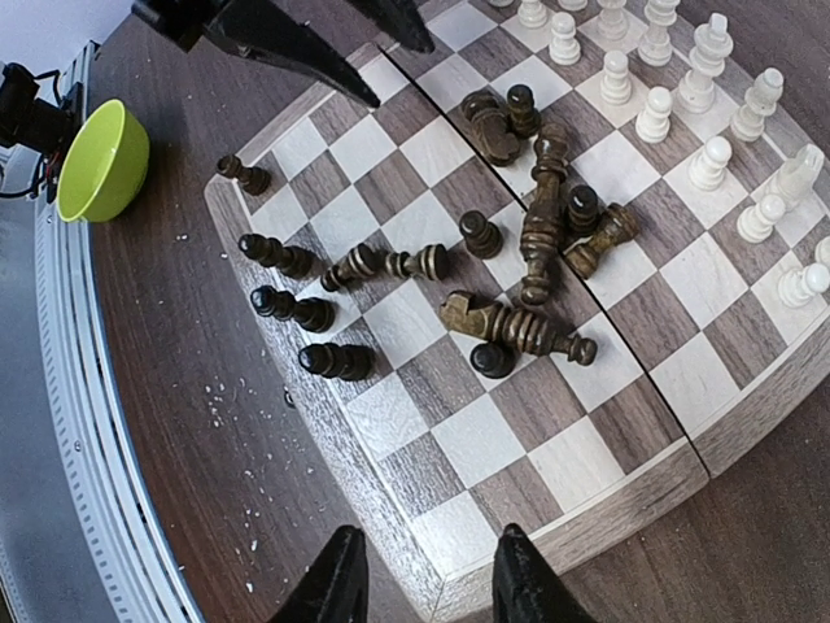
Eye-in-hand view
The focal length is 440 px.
Question: Find the left/right offset of the dark pawn at (350, 362) relative to the tips of the gripper.
Answer: Taken left-right from the claw, the dark pawn at (350, 362) is located 0.03 metres left.

Question: Is the arm lined up on the board at (442, 454), give or take 0.03 metres?
Answer: No.

Question: In the picture from the camera on the wrist, what's the up/down difference between the dark brown rook at (252, 178) and the gripper's direction line?
Answer: In the wrist camera image, the vertical offset of the dark brown rook at (252, 178) from the gripper's pointing line is 0.06 metres up.

Question: How far is the board at (442, 454) in front of your fingers, counting only the direction they point?
Answer: Projected onto the approach axis, the distance from the fingertips to the board at (442, 454) comes to 0.08 metres.

Question: The dark brown rook at (252, 178) sits on which side of the fingers, left or right?
Answer: With respect to the fingers, the dark brown rook at (252, 178) is located on the left.

